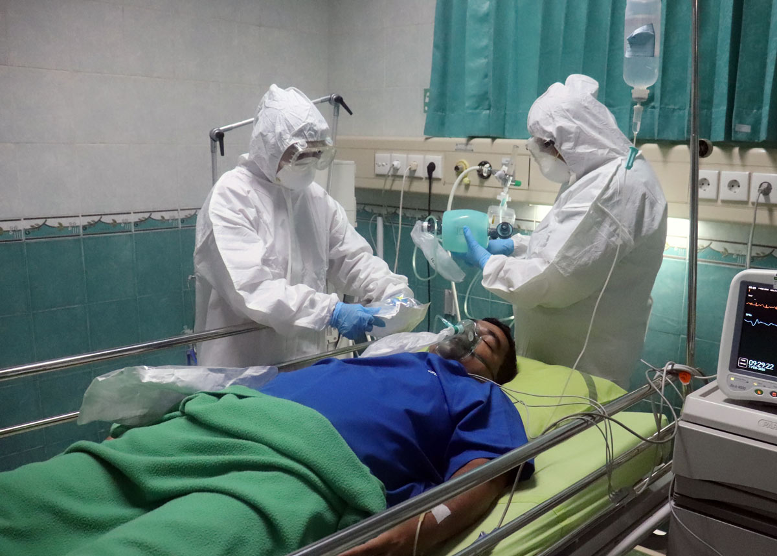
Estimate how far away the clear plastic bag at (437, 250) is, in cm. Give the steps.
Edges: (414, 226), (459, 282)
Real size ≈ 28.3 cm
Size in pixels = √((459 - 414)² + (282 - 226)²) = 72 px
Focal length ≈ 700 px
Distance = focal length × real size / size in pixels = 700 × 28.3 / 72 = 275.1 cm
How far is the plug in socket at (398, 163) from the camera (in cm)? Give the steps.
Edges: (399, 153), (399, 176)
Real size ≈ 11.3 cm
Size in pixels = 176 - 153 = 23 px
Distance = focal length × real size / size in pixels = 700 × 11.3 / 23 = 343.9 cm
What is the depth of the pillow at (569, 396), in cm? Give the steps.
Edges: (527, 434), (622, 389)
Real size ≈ 32.7 cm
Size in pixels = √((622 - 527)² + (434 - 389)²) = 105 px
Distance = focal length × real size / size in pixels = 700 × 32.7 / 105 = 218.0 cm
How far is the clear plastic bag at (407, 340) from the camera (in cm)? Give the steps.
Edges: (360, 357), (454, 330)
Real size ≈ 30.1 cm
Size in pixels = √((454 - 360)² + (357 - 330)²) = 98 px
Distance = focal length × real size / size in pixels = 700 × 30.1 / 98 = 215.0 cm
